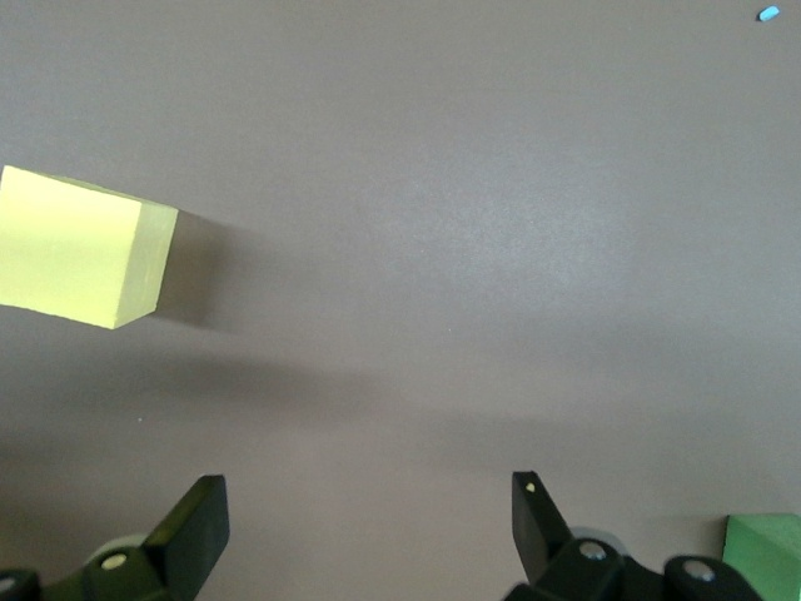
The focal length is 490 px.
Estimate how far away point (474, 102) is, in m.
0.303
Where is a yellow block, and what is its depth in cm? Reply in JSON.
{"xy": [84, 247], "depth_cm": 22.8}
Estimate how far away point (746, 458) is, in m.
0.369
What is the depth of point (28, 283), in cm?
22.7
